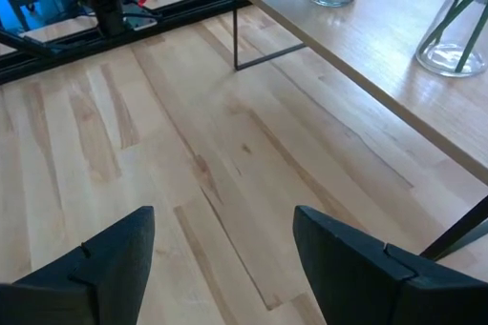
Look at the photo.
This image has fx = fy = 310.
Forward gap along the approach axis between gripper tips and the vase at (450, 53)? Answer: 19.6 cm from the fingertips.
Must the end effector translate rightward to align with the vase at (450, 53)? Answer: Yes.
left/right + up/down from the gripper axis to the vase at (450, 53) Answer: It's 20.9 cm to the right and 5.6 cm up.
